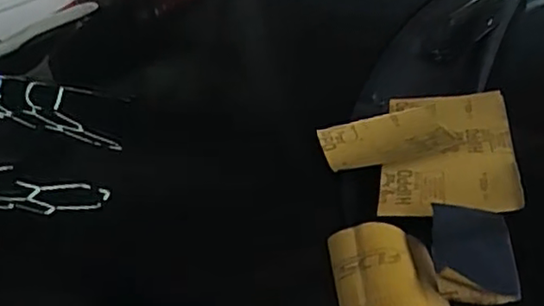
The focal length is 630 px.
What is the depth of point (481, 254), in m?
0.561
